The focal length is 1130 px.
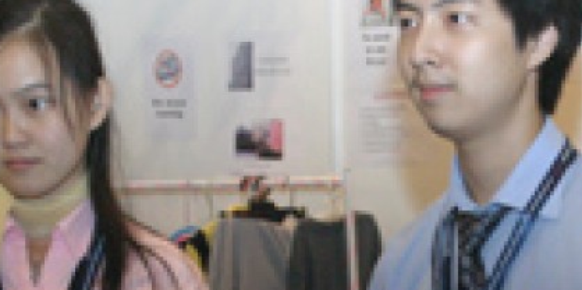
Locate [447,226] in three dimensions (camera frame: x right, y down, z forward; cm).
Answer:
(29, 15, 206)

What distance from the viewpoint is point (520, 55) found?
6.56 feet

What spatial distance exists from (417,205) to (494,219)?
226 centimetres

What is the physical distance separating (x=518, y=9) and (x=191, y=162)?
258 centimetres

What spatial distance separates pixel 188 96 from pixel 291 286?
0.98m

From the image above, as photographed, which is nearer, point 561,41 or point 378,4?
point 561,41

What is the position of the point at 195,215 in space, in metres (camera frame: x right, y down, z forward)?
(-0.36, 0.27, 4.36)

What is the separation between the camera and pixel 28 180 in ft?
7.18

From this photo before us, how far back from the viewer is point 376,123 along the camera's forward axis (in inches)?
168

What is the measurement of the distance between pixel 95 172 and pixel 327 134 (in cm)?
206

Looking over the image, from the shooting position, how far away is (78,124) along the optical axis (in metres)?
2.23

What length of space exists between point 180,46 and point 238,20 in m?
0.25

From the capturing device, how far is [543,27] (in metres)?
2.04

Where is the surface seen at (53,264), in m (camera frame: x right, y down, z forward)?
(-0.46, 0.23, 2.22)

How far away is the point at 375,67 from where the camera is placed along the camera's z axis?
425 centimetres

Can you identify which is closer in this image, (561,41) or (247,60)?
(561,41)

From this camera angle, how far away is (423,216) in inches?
86.8

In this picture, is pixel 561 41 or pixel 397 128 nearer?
pixel 561 41

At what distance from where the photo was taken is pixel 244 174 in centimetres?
436

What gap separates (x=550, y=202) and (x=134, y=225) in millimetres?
859

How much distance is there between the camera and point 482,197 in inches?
80.2
